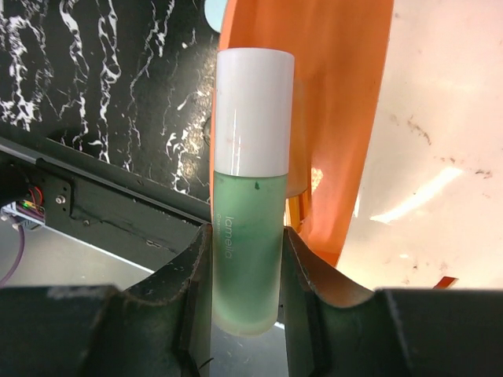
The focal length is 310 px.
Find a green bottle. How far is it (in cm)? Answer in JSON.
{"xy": [254, 76], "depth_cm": 10.5}
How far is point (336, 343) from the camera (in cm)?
4.7
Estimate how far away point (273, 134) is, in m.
0.11
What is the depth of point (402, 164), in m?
0.13
